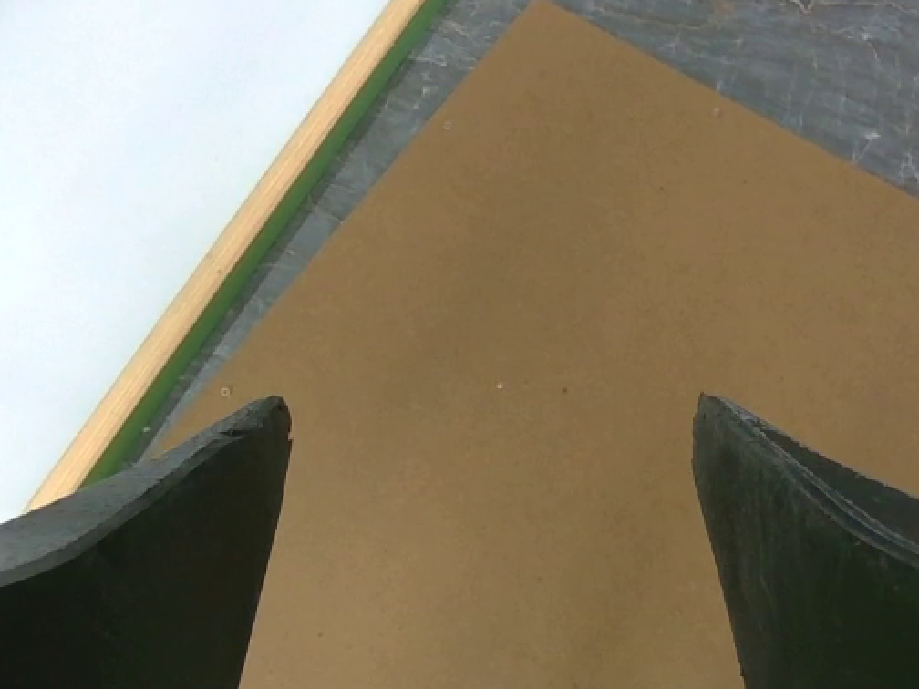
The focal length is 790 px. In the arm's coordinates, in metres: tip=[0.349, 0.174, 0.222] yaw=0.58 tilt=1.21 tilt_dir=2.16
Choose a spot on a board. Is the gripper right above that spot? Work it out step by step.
Board: at (55, 71)
Spot straight below the gripper: (498, 509)
Error right in the image: about -0.238 m
Error up in the image: about 0.228 m
Image right, in the arm's axes = (cos(yaw), sin(yaw)) = (cos(0.58), sin(0.58)) = (0.836, 0.548)
Image up, in the arm's axes = (-sin(yaw), cos(yaw)) = (-0.548, 0.836)
Move = error right * image right + error up * image up = -0.238 * (0.836, 0.548) + 0.228 * (-0.548, 0.836) = (-0.324, 0.060) m
New position = tip + move = (0.349, 0.174) + (-0.324, 0.060) = (0.025, 0.234) m
Distance to move = sqrt((-0.324)^2 + 0.060^2) = 0.330 m
Lined up (within 0.02 m)? 0.330 >= 0.02, so no
